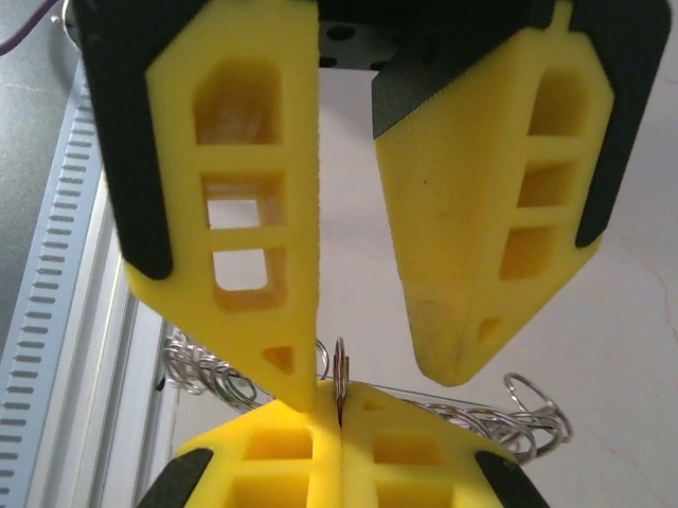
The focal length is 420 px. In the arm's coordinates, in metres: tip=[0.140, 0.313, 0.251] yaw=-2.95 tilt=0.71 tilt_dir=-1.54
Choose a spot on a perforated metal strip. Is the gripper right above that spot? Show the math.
Perforated metal strip: pixel (29, 362)
Spot straight below the gripper: (299, 365)
Error right in the picture ≈ -0.199 m
Error up in the picture ≈ 0.001 m
Picture right, in the arm's axes = (cos(yaw), sin(yaw)) = (cos(-2.95), sin(-2.95)) = (-0.982, -0.190)
Picture up, in the arm's axes = (-sin(yaw), cos(yaw)) = (0.190, -0.982)
Move = error right × picture right + error up × picture up = -0.199 × (-0.982, -0.190) + 0.001 × (0.190, -0.982) = (0.196, 0.037) m
Goal = tip + move = (0.140, 0.313) + (0.196, 0.037) = (0.336, 0.350) m
Distance to move = √(0.196² + 0.037²) = 0.199 m
Lined up (within 0.02 m)? 0.199 ≥ 0.02, so no
